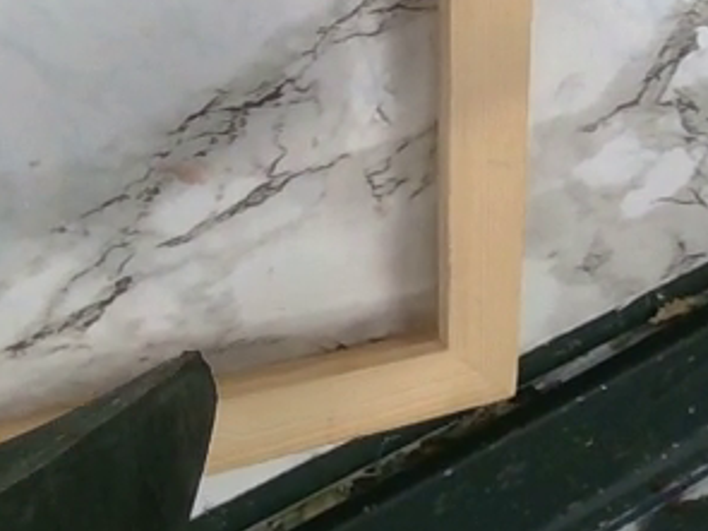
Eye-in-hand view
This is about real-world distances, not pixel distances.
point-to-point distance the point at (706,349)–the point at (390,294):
12.2cm
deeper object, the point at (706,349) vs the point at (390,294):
The point at (706,349)
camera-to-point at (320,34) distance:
21.8cm
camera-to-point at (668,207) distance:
27.2cm
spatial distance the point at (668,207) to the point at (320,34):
12.0cm
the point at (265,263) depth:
23.7cm
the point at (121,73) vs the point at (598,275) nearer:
The point at (121,73)
